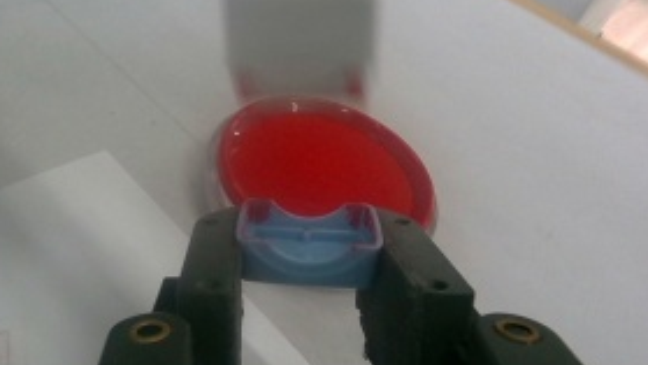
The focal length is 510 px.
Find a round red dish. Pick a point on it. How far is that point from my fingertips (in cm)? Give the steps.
Where the fingertips would meet: pixel (296, 252), depth ≈ 11.2 cm
Round red dish: pixel (310, 156), depth ≈ 17.4 cm
Forward = object depth - fingertip depth = 17.4 - 11.2 = 6.2 cm
Right of the fingertips ≈ 0.9 cm
Down from the fingertips ≈ -2.9 cm
Total distance = √(forward² + right² + down²) = √(6.2² + 0.9² + (-2.9)²) = 6.9 cm
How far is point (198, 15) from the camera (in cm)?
24.6
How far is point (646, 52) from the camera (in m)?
2.094
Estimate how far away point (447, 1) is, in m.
0.327
